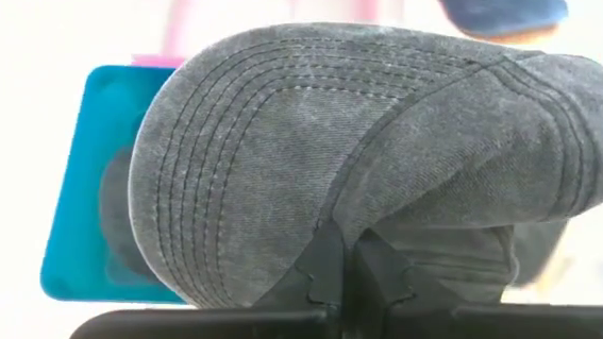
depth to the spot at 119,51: 37.2 cm
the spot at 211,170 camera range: 11.0 cm
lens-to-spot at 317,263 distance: 7.5 cm
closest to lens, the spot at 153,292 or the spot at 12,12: The spot at 153,292
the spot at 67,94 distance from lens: 35.6 cm
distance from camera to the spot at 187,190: 11.0 cm
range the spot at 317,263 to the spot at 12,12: 48.1 cm
